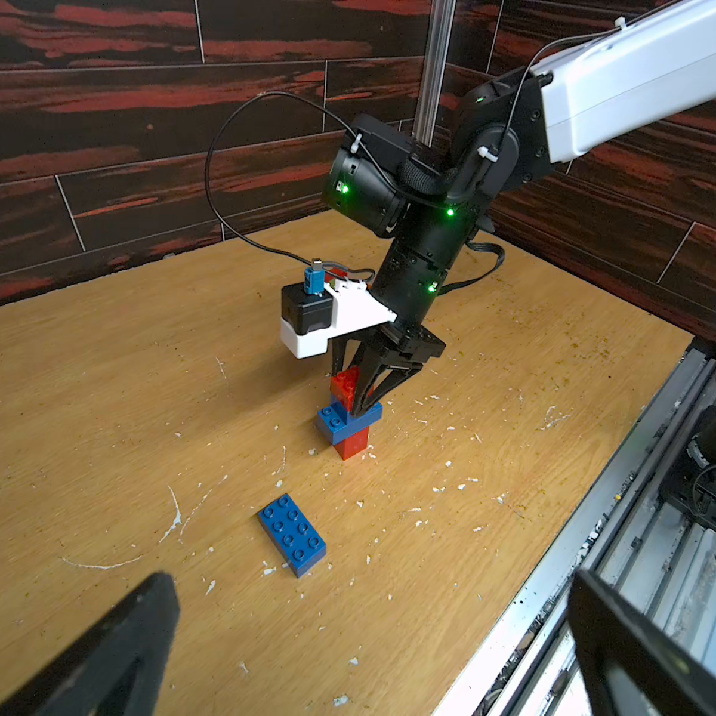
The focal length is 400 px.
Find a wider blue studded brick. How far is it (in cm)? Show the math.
Position in the image: (283, 520)
Edge pixels: (271, 502), (314, 564)
Span in the image = sqrt((314 - 271)**2 + (564 - 502)**2) = 75 px
True span ~ 6.6 cm
Distance = focal length * true span / span in the image = 400 * 6.6 / 75 = 35.2 cm
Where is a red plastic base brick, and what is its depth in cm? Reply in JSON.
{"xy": [355, 443], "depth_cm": 43.8}
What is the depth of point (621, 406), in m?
0.548
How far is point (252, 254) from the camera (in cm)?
71.9
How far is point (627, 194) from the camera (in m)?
0.709
